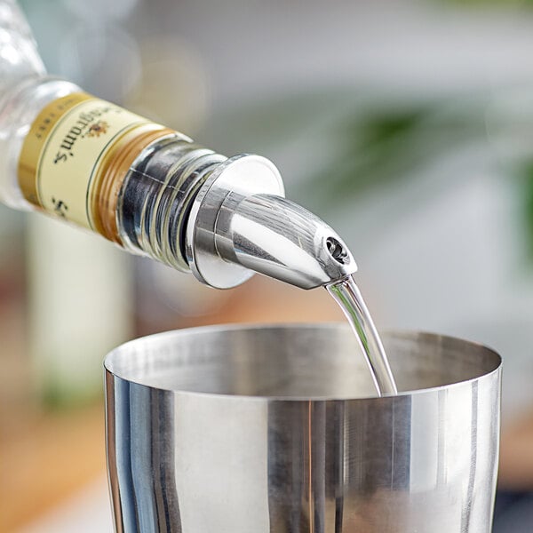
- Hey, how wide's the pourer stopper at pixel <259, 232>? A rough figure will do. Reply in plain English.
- The pourer stopper at pixel <259, 232> is roughly 1in across.
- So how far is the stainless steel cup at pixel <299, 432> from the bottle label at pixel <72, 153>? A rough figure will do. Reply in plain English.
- The direct distance between the stainless steel cup at pixel <299, 432> and the bottle label at pixel <72, 153> works out to 4in.
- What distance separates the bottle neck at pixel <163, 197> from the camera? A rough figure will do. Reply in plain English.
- The range from the camera to the bottle neck at pixel <163, 197> is 14in.
